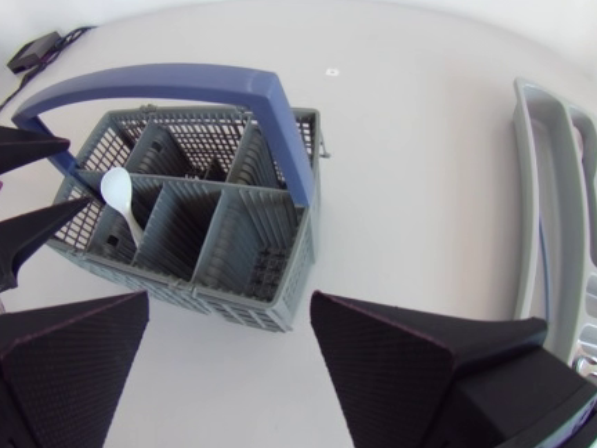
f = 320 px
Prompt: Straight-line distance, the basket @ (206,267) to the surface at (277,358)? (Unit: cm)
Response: 12.0 centimeters

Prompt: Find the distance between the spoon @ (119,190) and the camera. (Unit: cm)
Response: 21.3 centimeters

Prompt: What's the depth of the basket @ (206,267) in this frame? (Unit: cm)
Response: 20.5 centimeters

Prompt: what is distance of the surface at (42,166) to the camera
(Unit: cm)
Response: 41.7 centimeters

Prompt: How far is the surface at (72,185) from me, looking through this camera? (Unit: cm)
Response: 24.0 centimeters

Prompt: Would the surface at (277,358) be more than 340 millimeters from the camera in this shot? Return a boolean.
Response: false

